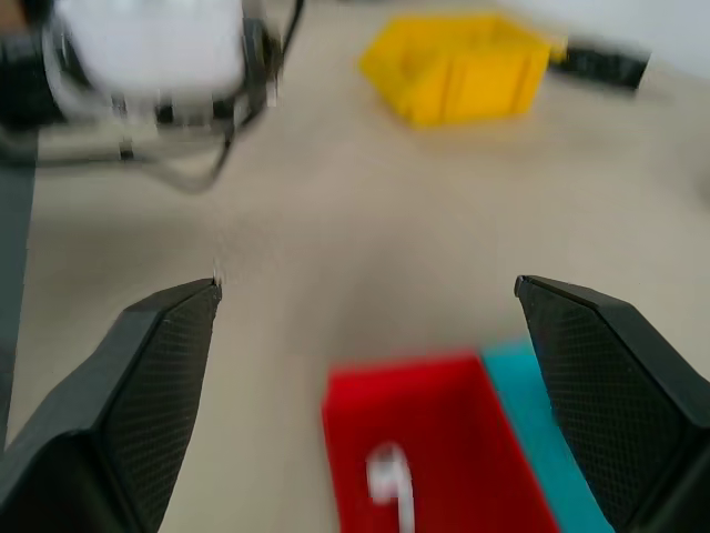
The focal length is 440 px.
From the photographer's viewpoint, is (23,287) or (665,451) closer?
(665,451)

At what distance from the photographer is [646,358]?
0.064m

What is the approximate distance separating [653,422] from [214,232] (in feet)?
1.015

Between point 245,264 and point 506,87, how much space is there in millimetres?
357

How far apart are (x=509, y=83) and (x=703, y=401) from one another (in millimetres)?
491

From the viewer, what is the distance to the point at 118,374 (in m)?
0.061

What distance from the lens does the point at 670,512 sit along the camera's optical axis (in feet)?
0.196

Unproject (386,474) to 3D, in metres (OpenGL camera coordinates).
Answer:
(0.018, -0.095, -0.198)

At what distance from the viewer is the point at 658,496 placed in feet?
0.199

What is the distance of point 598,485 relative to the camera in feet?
0.235

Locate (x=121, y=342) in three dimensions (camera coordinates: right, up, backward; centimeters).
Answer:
(-3.4, -1.2, -6.6)

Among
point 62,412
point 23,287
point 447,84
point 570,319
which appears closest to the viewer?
point 62,412

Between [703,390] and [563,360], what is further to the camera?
[563,360]

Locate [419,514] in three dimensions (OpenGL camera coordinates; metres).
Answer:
(0.032, -0.110, -0.192)

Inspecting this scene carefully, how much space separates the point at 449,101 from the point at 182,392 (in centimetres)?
45.3

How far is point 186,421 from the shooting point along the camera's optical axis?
0.263ft

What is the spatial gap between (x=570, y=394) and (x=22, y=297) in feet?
1.050

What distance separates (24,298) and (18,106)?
0.389 ft

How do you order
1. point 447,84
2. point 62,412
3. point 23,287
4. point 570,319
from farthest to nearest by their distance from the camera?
point 447,84
point 23,287
point 570,319
point 62,412

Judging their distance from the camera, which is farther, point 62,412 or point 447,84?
point 447,84

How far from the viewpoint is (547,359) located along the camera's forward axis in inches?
3.58

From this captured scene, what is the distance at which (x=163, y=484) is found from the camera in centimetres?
7.0

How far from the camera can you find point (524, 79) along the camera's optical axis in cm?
47.9
